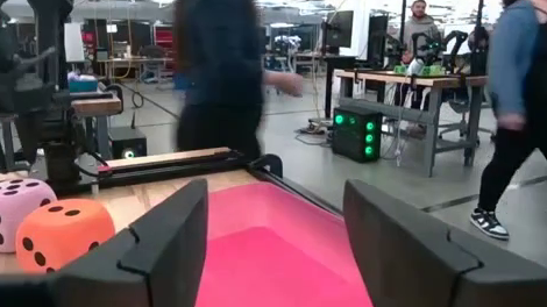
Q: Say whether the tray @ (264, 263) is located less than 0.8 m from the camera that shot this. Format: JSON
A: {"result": true}
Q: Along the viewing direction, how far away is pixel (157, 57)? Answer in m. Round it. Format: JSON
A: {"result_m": 5.1}
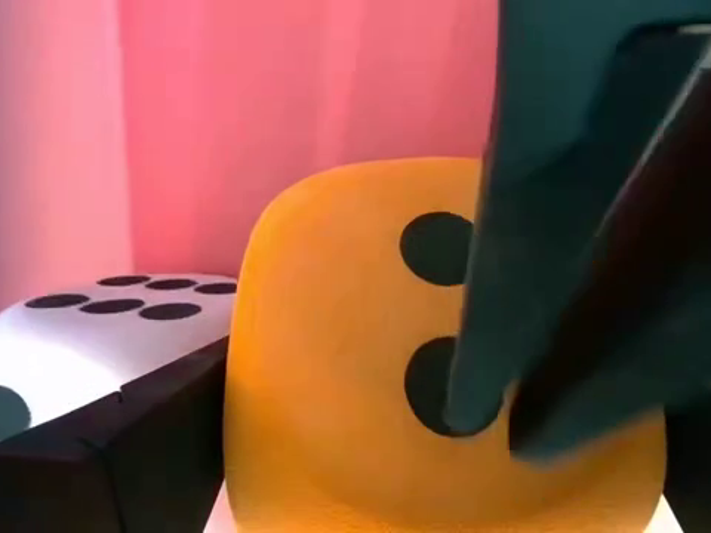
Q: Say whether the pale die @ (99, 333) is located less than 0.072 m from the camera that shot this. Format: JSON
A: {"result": false}
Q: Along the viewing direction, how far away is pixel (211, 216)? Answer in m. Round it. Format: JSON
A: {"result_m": 0.2}
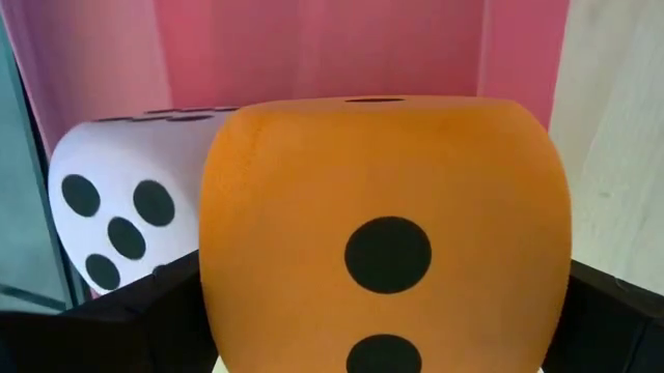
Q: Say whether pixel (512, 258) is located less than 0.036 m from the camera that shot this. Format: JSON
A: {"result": false}
